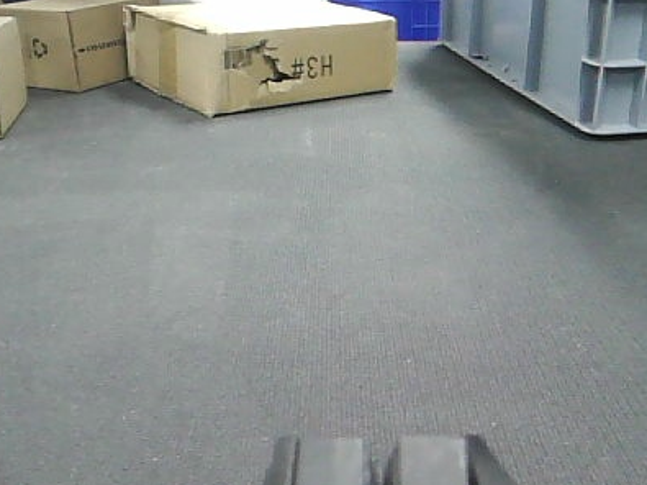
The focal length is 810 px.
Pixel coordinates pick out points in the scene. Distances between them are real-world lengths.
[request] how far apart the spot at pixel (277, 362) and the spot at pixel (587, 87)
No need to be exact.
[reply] About 484 mm
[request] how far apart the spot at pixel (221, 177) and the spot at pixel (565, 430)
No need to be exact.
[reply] About 417 mm
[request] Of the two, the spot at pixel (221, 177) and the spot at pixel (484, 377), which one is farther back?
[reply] The spot at pixel (221, 177)
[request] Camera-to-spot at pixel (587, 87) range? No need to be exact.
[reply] About 762 mm
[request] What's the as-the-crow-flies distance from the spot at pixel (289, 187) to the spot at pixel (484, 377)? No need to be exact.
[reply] About 315 mm
